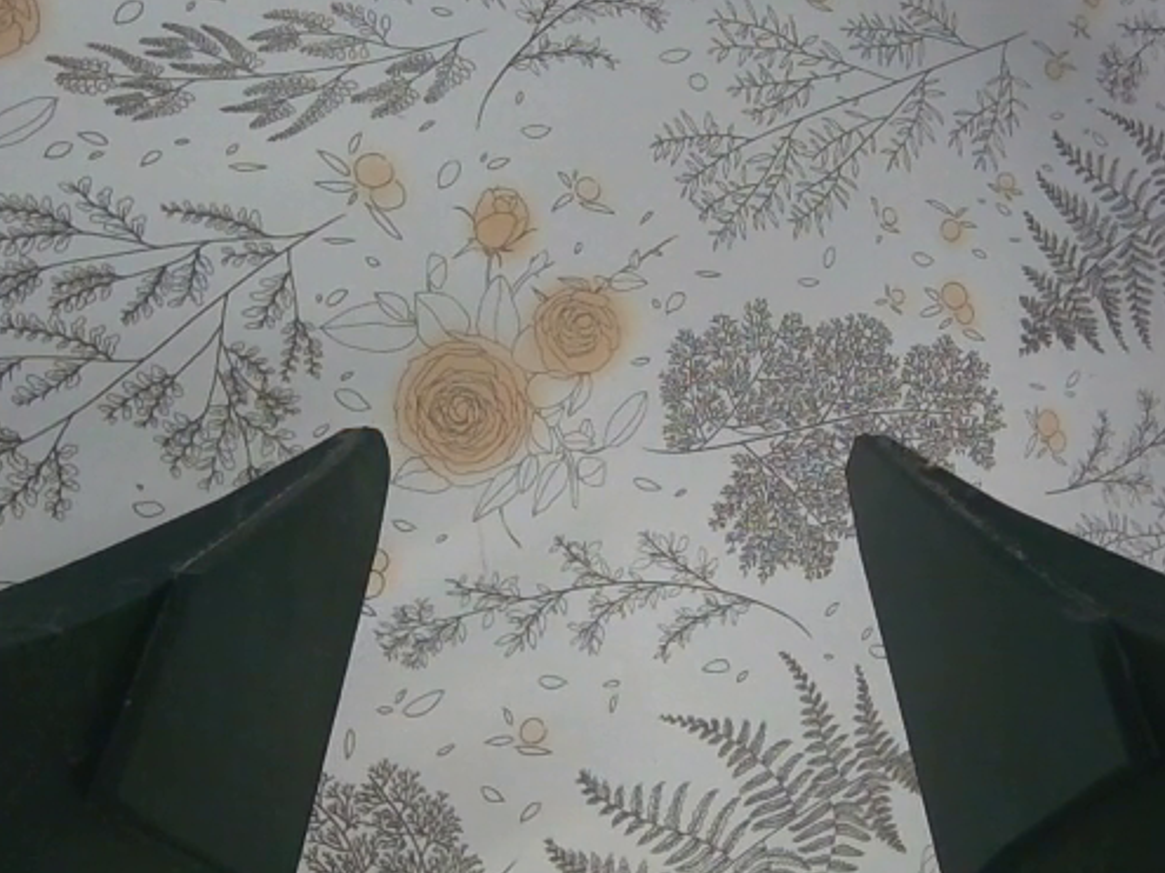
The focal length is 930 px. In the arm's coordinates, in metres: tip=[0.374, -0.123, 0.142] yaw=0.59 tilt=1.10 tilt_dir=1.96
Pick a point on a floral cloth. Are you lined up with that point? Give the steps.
Floral cloth: at (309, 123)
Spot straight below the gripper: (463, 480)
Error right in the picture ≈ -0.048 m
Error up in the picture ≈ 0.097 m
Picture right, in the arm's axes = (cos(yaw), sin(yaw)) = (cos(0.59), sin(0.59)) = (0.831, 0.556)
Picture up, in the arm's axes = (-sin(yaw), cos(yaw)) = (-0.556, 0.831)
Move = error right * picture right + error up * picture up = -0.048 * (0.831, 0.556) + 0.097 * (-0.556, 0.831) = (-0.094, 0.054) m
New position = tip + move = (0.374, -0.123) + (-0.094, 0.054) = (0.280, -0.069) m
Distance to move = sqrt((-0.094)^2 + 0.054^2) = 0.108 m
Lined up (within 0.02 m)? 0.108 >= 0.02, so no
